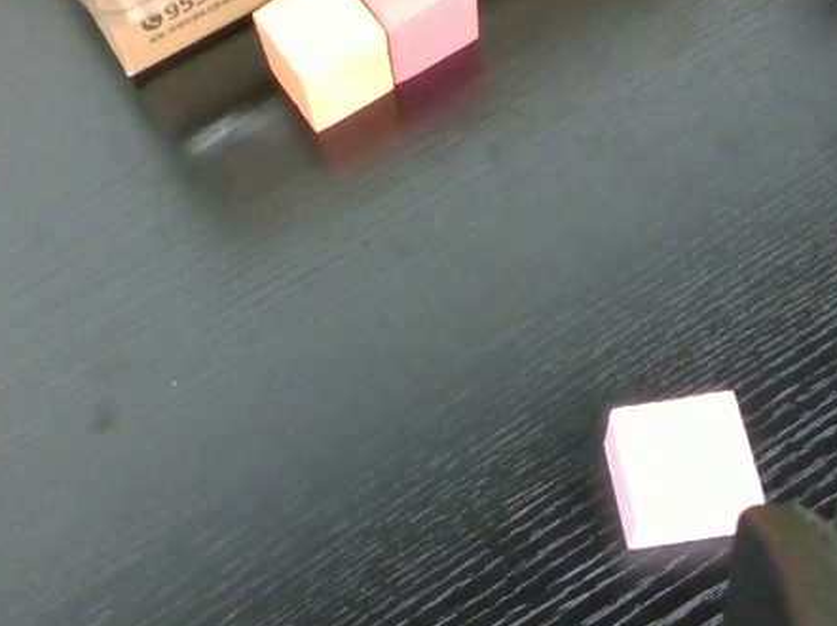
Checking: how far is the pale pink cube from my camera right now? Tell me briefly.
Estimated at 13.2 inches.
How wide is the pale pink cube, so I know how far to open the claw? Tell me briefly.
1.7 inches wide.
